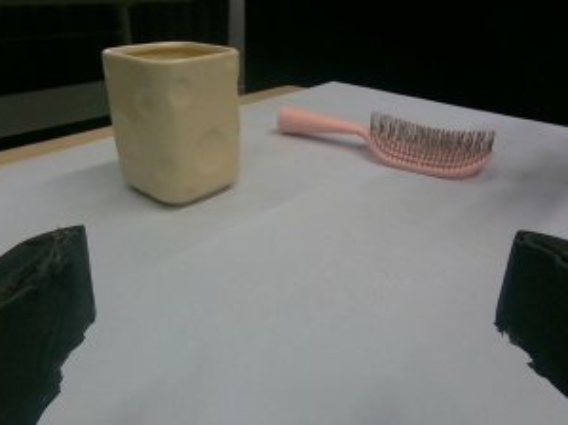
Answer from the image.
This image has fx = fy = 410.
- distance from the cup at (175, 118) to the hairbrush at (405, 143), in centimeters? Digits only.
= 24.5
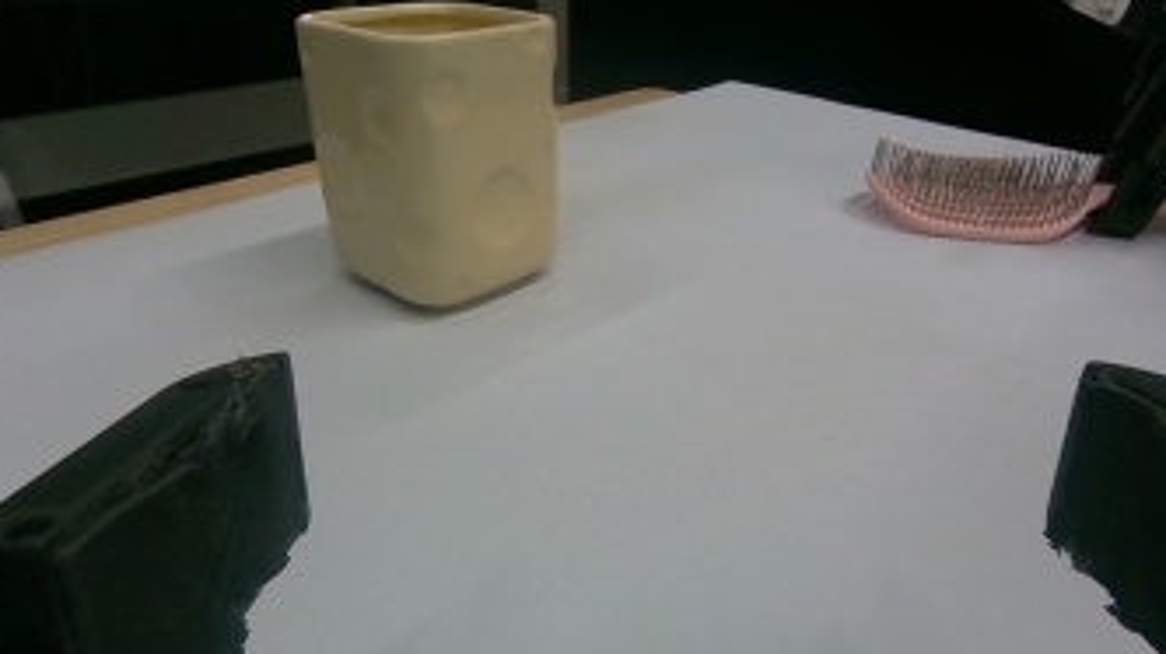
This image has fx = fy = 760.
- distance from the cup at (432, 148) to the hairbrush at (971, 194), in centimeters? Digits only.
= 30.8
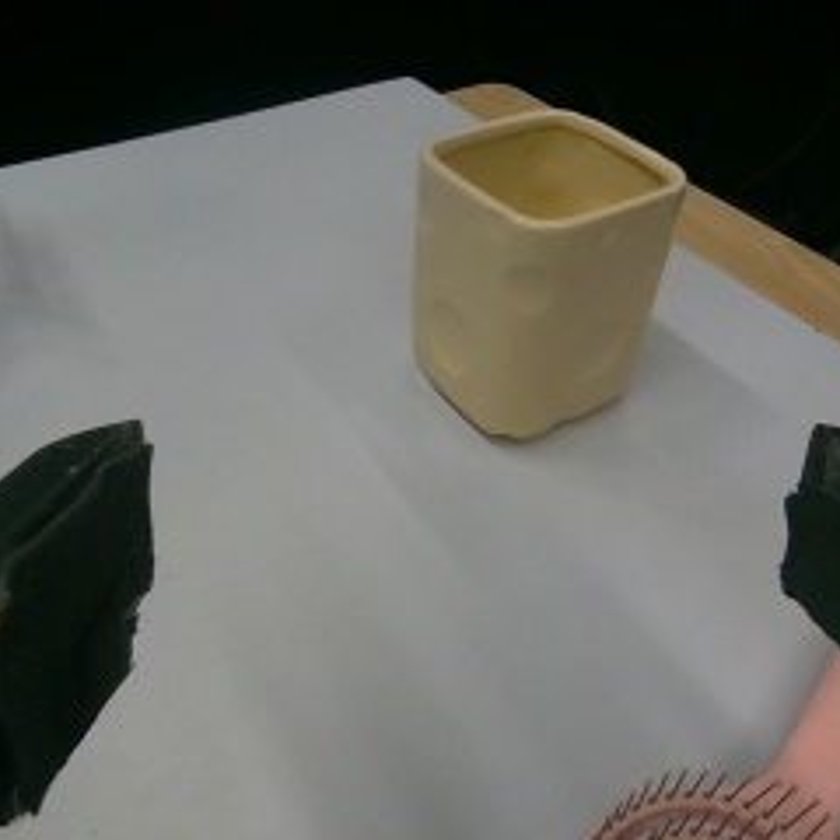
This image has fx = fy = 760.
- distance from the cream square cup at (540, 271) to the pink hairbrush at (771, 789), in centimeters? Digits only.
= 16.9
